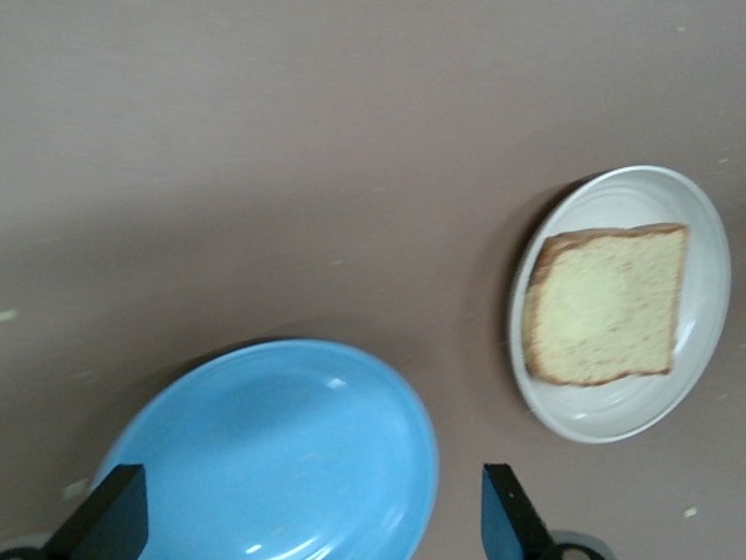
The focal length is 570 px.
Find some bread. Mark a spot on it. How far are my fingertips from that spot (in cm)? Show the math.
Where the fingertips would meet: at (316, 476), depth ≈ 16.4 cm
Bread: at (603, 295), depth ≈ 39.4 cm
Ahead = object depth - fingertip depth = 39.4 - 16.4 = 23.0 cm
Right of the fingertips ≈ 18.5 cm
Down from the fingertips ≈ -3.9 cm
Straight-line distance = √(ahead² + right² + down²) = √(23.0² + 18.5² + (-3.9)²) = 29.8 cm
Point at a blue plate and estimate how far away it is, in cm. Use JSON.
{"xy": [290, 459], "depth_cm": 34.5}
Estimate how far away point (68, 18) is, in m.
0.270
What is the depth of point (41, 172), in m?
0.276
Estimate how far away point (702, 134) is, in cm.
43.3
